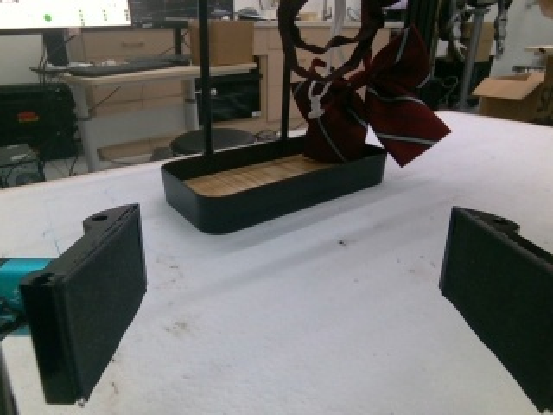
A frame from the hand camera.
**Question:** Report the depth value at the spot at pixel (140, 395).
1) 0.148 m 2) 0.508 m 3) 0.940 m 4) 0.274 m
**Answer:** 1) 0.148 m

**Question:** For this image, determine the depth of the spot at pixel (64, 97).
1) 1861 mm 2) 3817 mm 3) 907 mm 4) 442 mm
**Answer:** 1) 1861 mm

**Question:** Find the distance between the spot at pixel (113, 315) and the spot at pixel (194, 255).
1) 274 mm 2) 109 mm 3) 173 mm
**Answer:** 3) 173 mm

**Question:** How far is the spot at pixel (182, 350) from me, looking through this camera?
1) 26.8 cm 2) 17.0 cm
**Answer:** 2) 17.0 cm

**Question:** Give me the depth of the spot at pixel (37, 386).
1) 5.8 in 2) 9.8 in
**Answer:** 1) 5.8 in

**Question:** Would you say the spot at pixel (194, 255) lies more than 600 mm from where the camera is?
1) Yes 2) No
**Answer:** 2) No

